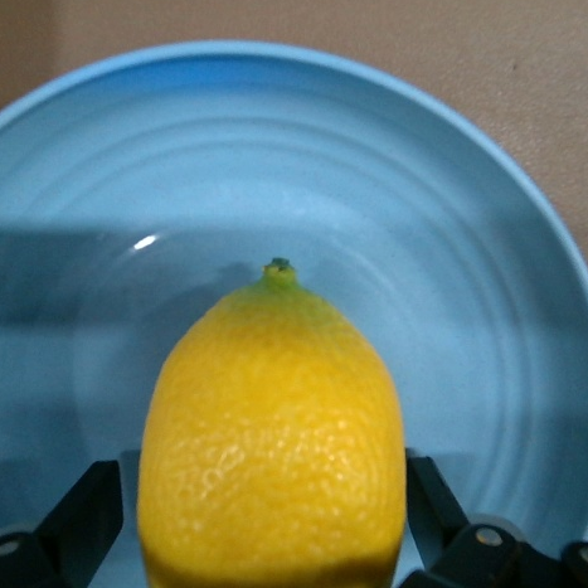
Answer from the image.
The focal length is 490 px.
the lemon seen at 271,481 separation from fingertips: 8.0 centimeters
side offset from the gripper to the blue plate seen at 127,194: 3.6 centimeters left
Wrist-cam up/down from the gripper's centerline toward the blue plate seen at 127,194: Up
